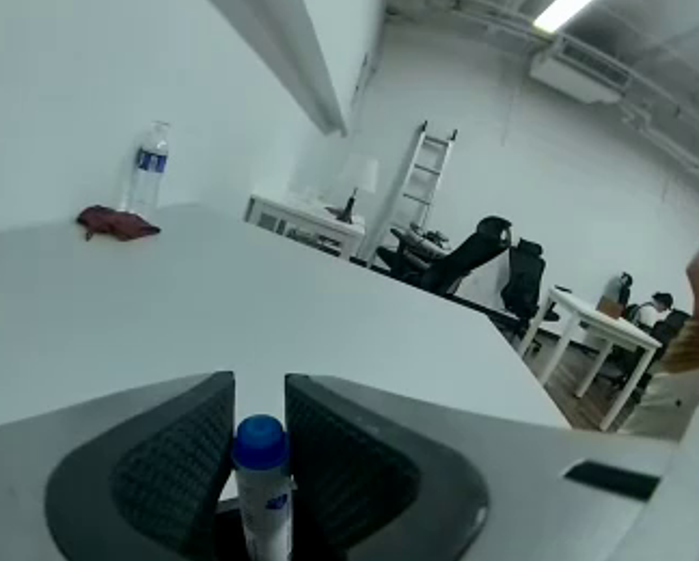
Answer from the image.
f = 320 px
<question>Along the viewing direction, how far away is pixel (236, 3)? Answer in a sentence.</question>
<answer>I'd say 0.614 m.</answer>
<question>Which one is deeper in the image, pixel (203, 117) or pixel (93, 156)? Tell me briefly.</question>
<answer>Farther: pixel (203, 117)</answer>
<question>So which is further, pixel (7, 223) or pixel (221, 180)? Answer in a sentence.</question>
<answer>The farther one is pixel (221, 180).</answer>
<question>In this picture, how far from the camera is pixel (439, 102)? Answer in a sentence.</question>
<answer>Its depth is about 3.362 m.</answer>
<question>Find the depth of pixel (423, 115). Answer in a sentence.</question>
<answer>Pixel (423, 115) sits about 3.403 m away.</answer>
